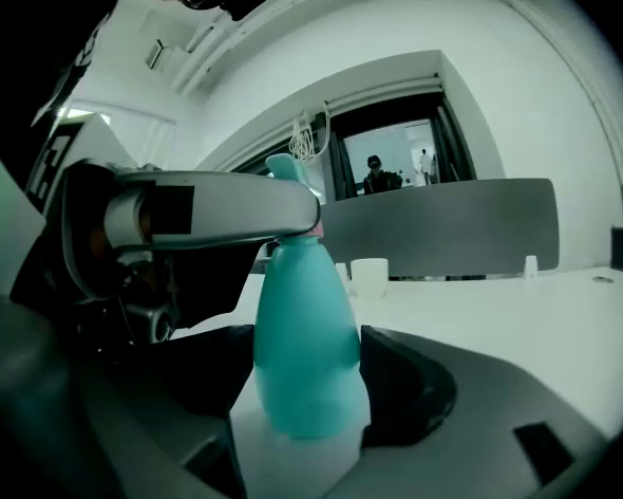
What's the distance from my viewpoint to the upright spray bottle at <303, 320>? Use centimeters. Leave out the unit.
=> 6.7
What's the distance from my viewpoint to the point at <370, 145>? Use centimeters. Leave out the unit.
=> 102.8
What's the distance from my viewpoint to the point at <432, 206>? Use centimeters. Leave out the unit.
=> 33.9
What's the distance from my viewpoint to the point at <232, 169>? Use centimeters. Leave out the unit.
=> 128.3
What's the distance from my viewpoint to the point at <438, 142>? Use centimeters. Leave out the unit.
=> 73.6
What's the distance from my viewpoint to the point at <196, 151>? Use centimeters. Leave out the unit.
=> 129.5
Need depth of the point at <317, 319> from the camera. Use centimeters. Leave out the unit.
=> 6.8
